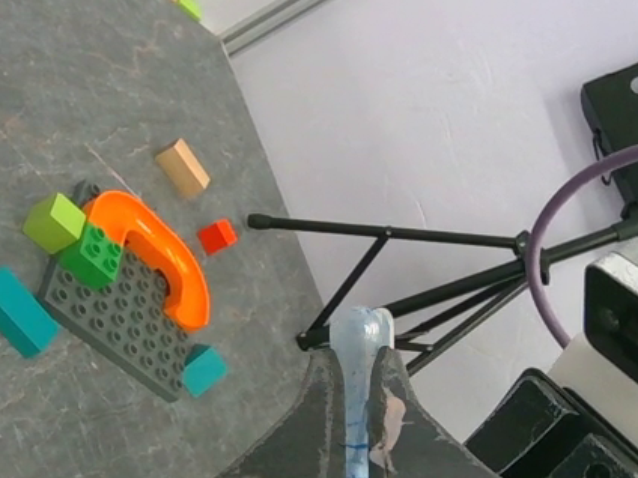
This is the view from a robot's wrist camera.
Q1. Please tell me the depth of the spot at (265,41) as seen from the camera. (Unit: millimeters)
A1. The camera is 1003 mm from the spot at (265,41).

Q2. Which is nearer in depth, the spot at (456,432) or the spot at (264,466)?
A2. The spot at (264,466).

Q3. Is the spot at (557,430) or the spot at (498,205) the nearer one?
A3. The spot at (557,430) is closer to the camera.

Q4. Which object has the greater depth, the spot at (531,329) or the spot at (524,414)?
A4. The spot at (531,329) is farther.

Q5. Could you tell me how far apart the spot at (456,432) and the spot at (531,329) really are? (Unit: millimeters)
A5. roughly 164 mm

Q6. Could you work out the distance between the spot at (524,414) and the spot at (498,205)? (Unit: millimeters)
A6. Close to 665 mm.

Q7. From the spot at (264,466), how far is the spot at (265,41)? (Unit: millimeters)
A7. Best guess: 979 mm.

